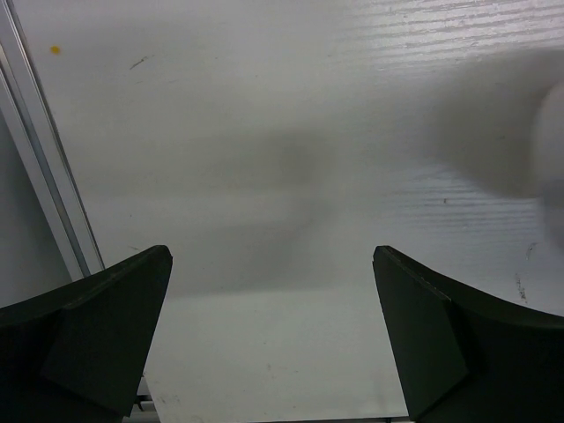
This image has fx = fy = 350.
Query: Estimate the distance between the camera and point (38, 155).
Result: 18.8 cm.
Query: How much more distant than the side rail located at (53, 168) is point (17, 211)?
Result: 3.2 cm.
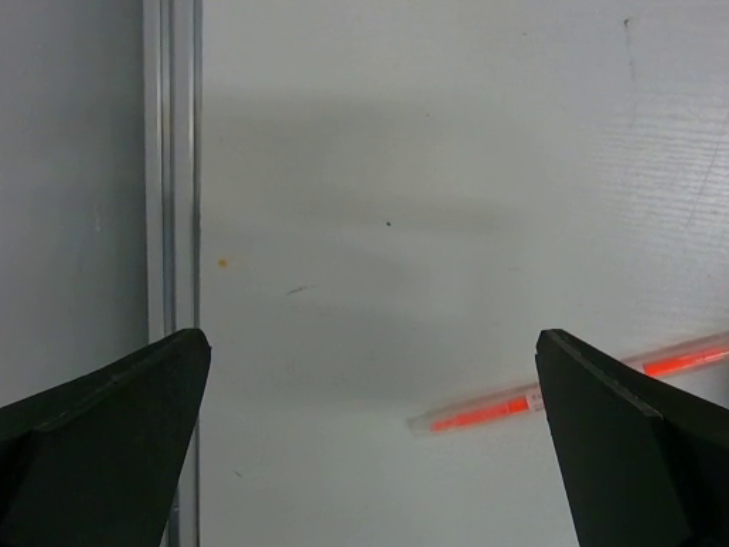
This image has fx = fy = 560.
Query: Estimate the distance between the camera and the orange pen located at (501, 408).
Result: 23.8 cm.
Query: How much more distant than point (261, 101) is point (31, 252)?
Result: 4.9 cm.
